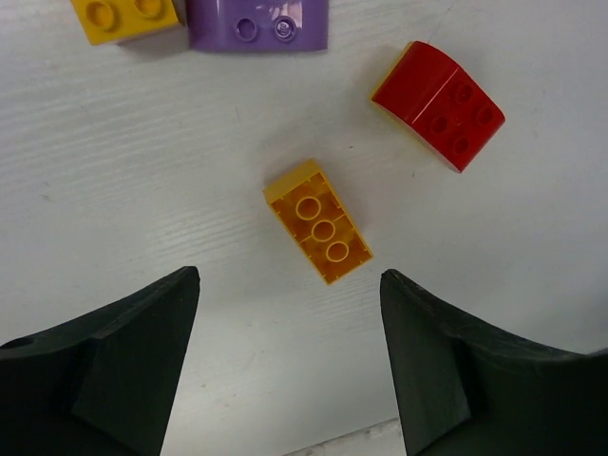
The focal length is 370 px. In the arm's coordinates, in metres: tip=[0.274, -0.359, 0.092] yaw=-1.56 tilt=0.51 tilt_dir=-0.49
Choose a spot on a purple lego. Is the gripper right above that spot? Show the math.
Purple lego: pixel (224, 26)
Spot straight below the gripper: (259, 215)
Gap right in the image: about -0.014 m
Gap up in the image: about 0.091 m
Image right, in the arm's axes = (cos(yaw), sin(yaw)) = (cos(-1.56), sin(-1.56)) = (0.011, -1.000)
Image up, in the arm's axes = (-sin(yaw), cos(yaw)) = (1.000, 0.011)
Move = gap right * image right + gap up * image up = -0.014 * (0.011, -1.000) + 0.091 * (1.000, 0.011) = (0.091, 0.015) m
Goal = tip + move = (0.274, -0.359) + (0.091, 0.015) = (0.365, -0.344) m
Length of the move = sqrt(0.091^2 + 0.015^2) = 0.092 m
Lined up (within 0.02 m)? 0.092 >= 0.02, so no
